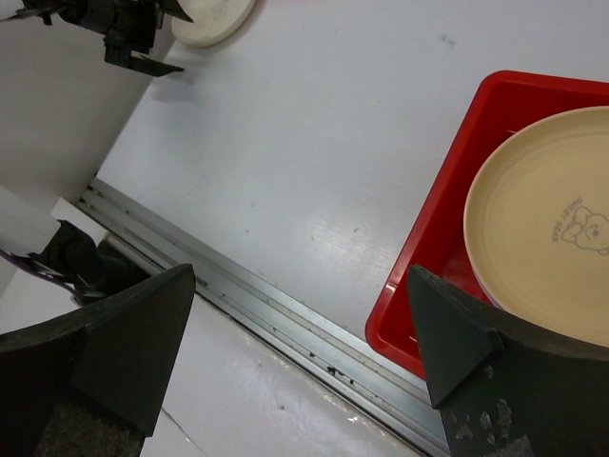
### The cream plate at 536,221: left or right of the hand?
right

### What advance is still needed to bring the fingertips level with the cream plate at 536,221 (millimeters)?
139 mm

